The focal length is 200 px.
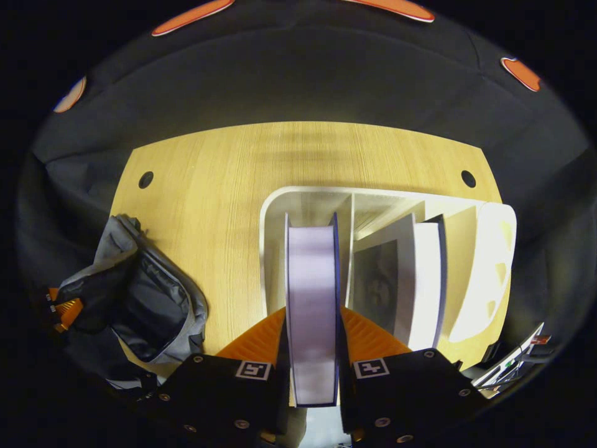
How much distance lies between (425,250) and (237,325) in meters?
0.35

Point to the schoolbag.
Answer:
(147, 312)

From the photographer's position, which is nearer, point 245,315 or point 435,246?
point 435,246

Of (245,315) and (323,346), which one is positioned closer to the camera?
(323,346)

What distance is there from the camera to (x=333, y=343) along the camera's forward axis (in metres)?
0.11

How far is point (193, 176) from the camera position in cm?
40.6

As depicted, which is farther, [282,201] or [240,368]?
[282,201]

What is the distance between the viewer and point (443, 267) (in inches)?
4.51

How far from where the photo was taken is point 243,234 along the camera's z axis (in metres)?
0.37

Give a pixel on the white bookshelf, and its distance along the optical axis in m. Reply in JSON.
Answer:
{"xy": [275, 249], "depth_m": 0.225}

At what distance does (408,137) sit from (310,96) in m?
0.27

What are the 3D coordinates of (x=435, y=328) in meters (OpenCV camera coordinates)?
(0.101, 0.088, 0.103)

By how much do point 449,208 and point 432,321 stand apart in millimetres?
160

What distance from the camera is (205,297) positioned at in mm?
341

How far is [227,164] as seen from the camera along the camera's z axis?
407 millimetres

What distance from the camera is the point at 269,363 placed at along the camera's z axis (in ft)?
0.22

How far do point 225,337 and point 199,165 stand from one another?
430 mm

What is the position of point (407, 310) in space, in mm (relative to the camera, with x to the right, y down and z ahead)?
(78, 71, 116)

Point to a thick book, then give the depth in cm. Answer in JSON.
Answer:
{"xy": [311, 287], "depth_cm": 12.3}

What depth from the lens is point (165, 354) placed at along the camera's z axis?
0.813 feet
